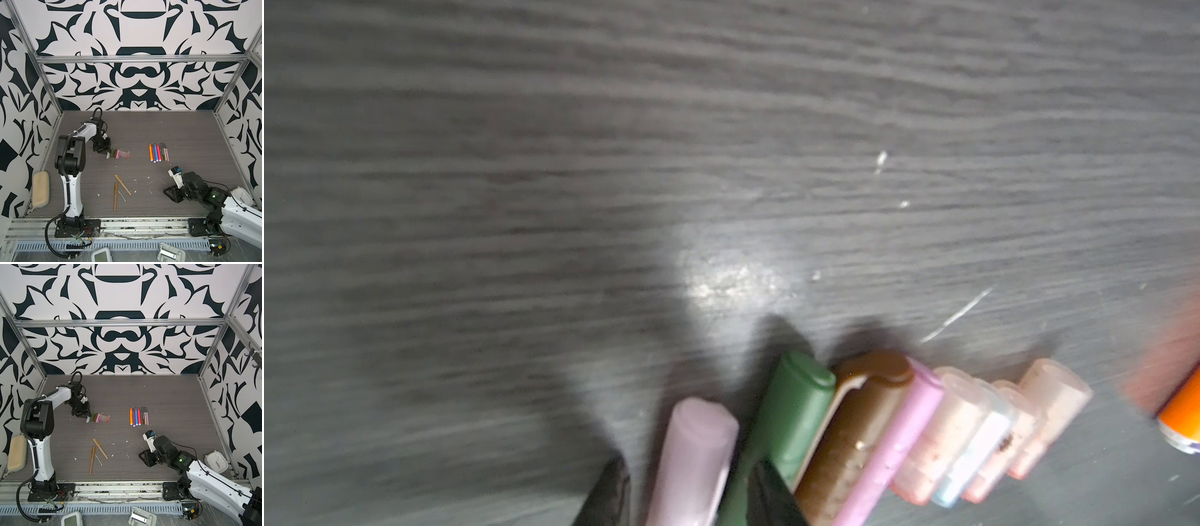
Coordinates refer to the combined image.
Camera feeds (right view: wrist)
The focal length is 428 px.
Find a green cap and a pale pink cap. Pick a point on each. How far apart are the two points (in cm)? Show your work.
Green cap: at (778, 430), depth ≈ 9.3 cm
Pale pink cap: at (688, 495), depth ≈ 9.2 cm
Gap across the image ≈ 2.3 cm
Depth gap = 9.3 - 9.2 = 0.1 cm
Distance = √(gap across the image² + depth gap²) = √(2.3² + 0.1²) = 2.3 cm
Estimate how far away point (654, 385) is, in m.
0.087
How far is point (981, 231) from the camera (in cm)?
9.9
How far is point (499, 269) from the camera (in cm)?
6.5
